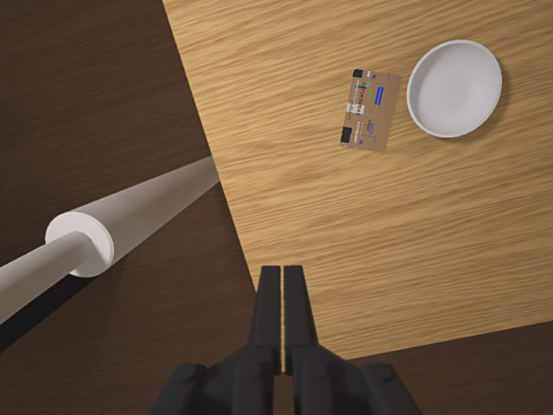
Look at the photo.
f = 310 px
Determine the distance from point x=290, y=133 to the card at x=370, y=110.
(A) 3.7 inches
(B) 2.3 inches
(A) 3.7 inches
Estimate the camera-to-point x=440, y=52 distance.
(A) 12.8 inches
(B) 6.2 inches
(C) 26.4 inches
(A) 12.8 inches
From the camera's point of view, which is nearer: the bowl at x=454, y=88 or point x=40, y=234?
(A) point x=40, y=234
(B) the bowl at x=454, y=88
(B) the bowl at x=454, y=88
